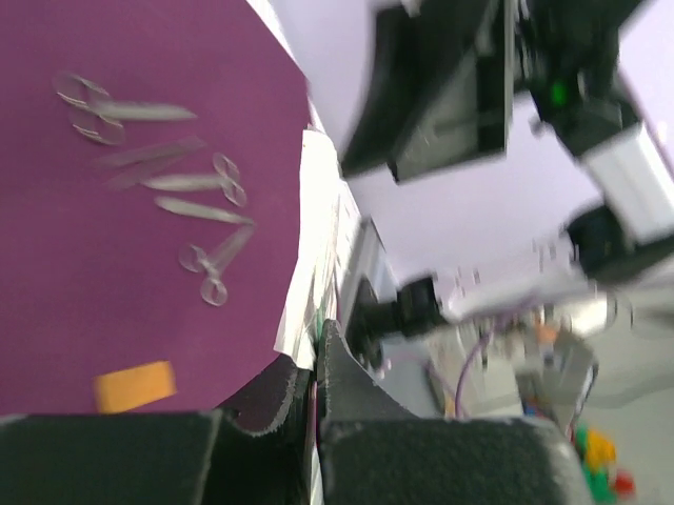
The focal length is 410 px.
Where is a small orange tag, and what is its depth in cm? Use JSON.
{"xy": [127, 389], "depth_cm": 26.6}
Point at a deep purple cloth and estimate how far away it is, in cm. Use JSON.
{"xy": [99, 299], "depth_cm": 26.4}
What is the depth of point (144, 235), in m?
0.312
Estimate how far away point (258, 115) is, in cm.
53.9
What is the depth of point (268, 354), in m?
0.425
